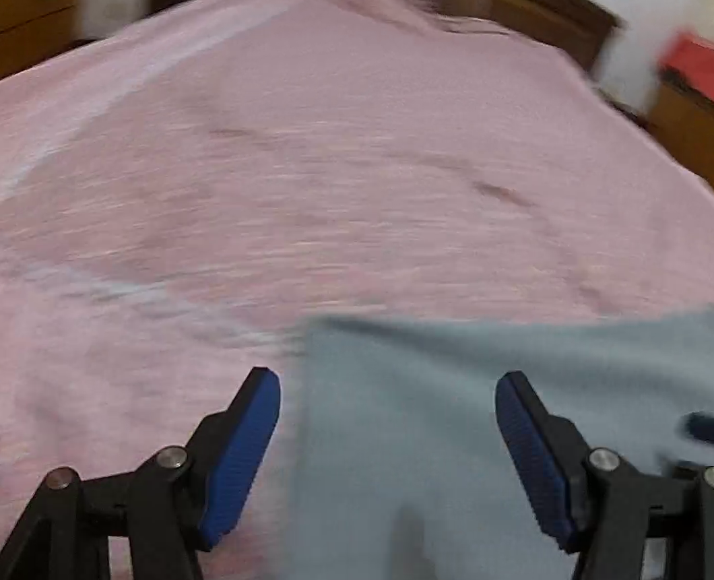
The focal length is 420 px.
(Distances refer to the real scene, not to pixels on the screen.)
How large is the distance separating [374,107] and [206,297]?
1.141 ft

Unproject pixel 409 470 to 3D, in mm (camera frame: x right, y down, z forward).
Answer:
(21, 75, 159)

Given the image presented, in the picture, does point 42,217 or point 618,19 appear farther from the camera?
point 618,19

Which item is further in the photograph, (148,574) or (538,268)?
(538,268)

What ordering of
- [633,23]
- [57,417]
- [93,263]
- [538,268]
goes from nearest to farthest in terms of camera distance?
[57,417]
[93,263]
[538,268]
[633,23]

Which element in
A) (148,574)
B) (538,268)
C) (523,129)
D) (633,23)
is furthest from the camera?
(633,23)

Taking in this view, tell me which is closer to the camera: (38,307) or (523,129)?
(38,307)

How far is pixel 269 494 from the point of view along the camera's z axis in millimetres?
145

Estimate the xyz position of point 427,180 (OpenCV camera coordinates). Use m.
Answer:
(0.061, -0.095, 0.352)

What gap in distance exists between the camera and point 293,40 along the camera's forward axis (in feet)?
2.091

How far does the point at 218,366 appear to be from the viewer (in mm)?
180

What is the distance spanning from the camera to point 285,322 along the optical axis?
208 millimetres

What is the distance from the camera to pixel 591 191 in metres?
0.453

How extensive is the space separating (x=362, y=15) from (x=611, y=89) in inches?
63.62

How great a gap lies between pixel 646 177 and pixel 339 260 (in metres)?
0.683

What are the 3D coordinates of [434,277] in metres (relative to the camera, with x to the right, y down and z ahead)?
(0.048, -0.007, 0.258)

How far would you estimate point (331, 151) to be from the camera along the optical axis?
347 millimetres

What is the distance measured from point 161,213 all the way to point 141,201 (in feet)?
0.068

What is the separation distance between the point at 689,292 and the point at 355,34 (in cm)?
82.3

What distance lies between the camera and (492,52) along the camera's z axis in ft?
3.869

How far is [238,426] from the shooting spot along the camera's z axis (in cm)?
8.5

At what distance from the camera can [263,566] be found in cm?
12.4

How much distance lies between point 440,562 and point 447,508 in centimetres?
2.4
